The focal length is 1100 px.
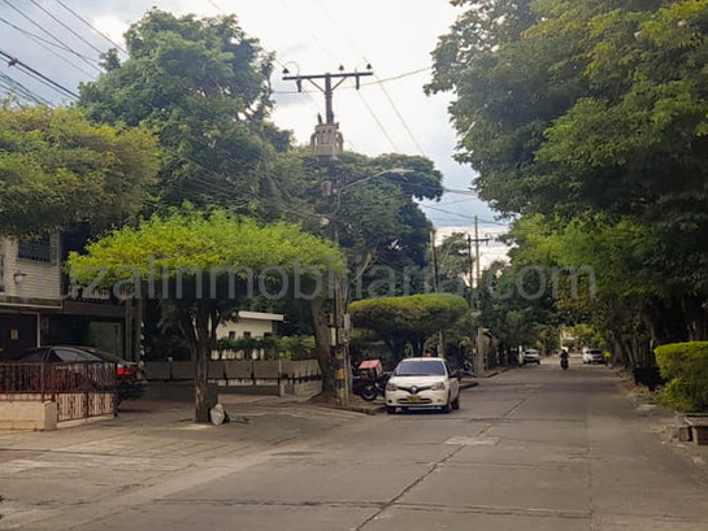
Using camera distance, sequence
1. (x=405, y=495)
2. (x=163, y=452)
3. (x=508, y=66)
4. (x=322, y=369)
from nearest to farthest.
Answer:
(x=405, y=495) → (x=508, y=66) → (x=163, y=452) → (x=322, y=369)

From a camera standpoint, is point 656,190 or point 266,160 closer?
point 656,190

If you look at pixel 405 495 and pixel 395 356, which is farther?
pixel 395 356

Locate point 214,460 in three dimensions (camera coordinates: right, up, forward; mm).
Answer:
(-2327, -3264, 18221)

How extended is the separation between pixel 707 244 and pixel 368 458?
649cm

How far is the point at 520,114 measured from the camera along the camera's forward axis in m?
16.8

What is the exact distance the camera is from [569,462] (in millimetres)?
17794

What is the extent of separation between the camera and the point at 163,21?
3405cm

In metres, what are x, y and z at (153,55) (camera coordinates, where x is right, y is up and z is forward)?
(-6.06, 6.39, 32.92)

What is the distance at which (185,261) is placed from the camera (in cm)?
2243

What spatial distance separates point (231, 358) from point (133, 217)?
12.8 metres

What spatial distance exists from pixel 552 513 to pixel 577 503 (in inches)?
40.3

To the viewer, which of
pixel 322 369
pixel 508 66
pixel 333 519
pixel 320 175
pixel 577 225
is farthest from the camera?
pixel 320 175

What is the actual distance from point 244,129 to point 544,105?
60.2 ft

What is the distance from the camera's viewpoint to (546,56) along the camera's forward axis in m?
15.4

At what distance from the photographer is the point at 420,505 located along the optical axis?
41.1 feet

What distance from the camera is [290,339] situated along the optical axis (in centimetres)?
4181

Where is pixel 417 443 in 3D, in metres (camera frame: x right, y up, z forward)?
(1.19, -3.39, 21.22)

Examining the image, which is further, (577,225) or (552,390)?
(552,390)

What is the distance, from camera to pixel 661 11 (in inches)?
513

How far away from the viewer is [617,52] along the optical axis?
536 inches

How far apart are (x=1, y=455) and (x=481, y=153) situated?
9.28m

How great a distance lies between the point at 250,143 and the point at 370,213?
45.3ft
